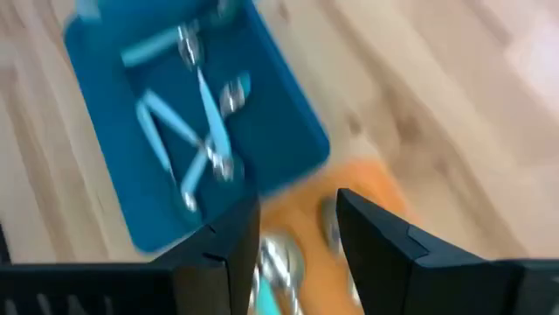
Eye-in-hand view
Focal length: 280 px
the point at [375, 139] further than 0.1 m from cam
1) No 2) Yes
2)
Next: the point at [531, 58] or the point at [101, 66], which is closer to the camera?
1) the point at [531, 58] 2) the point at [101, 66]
1)
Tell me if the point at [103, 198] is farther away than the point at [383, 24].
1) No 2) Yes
2)
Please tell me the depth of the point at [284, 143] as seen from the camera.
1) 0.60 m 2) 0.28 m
2)
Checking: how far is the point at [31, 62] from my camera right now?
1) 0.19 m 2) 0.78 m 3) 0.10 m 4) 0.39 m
4)
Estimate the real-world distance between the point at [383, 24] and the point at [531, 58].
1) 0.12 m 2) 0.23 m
1)
